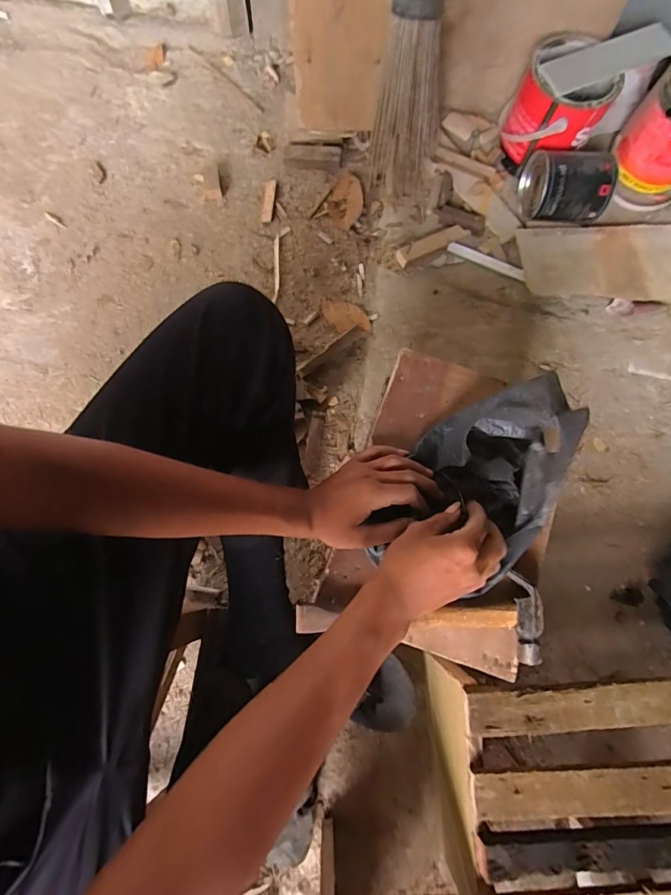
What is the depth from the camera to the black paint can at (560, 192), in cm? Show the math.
Opposite edges: (516, 186), (615, 186)
Actual size parallel to the image plane ≈ 17.4 cm
Apparent size = 615 - 516 = 99 px
Focal length ≈ 440 px
Distance = focal length × actual size / apparent size = 440 × 17.4 / 99 = 77.3 cm
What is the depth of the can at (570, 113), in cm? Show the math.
Opposite edges: (580, 33), (515, 168)
Actual size parallel to the image plane ≈ 26.4 cm
Apparent size = √((580 - 515)² + (168 - 33)²) = 150 px
Distance = focal length × actual size / apparent size = 440 × 26.4 / 150 = 77.4 cm
